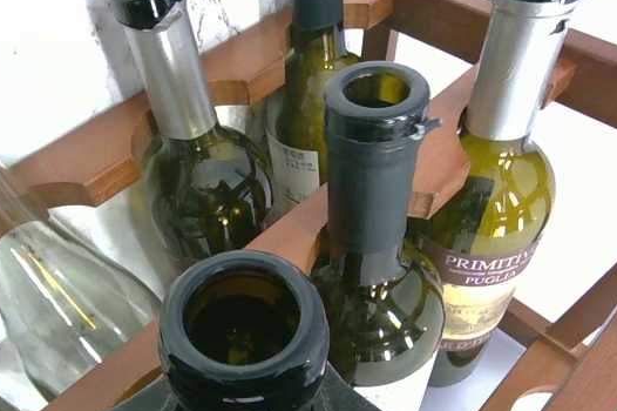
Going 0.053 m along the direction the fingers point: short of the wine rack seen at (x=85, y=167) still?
Yes

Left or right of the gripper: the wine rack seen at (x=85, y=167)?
Left

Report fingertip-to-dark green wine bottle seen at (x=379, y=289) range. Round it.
Approx. 0.05 m

